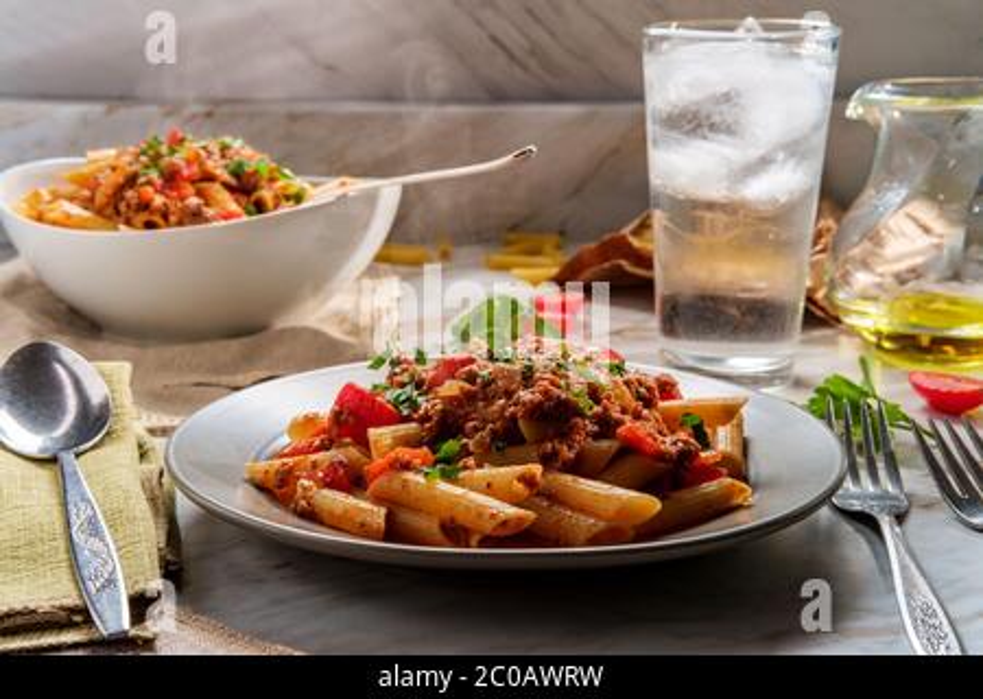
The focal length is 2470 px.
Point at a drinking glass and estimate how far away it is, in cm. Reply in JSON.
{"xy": [737, 184], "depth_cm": 107.8}
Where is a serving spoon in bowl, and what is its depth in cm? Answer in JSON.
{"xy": [416, 178], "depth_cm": 115.4}
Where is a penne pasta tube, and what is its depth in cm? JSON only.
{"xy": [451, 503], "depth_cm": 83.4}
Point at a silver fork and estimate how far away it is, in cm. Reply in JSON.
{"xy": [887, 516], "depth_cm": 88.2}
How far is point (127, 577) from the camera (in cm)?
81.8
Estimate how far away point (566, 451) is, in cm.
86.9
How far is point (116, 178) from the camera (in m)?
1.190
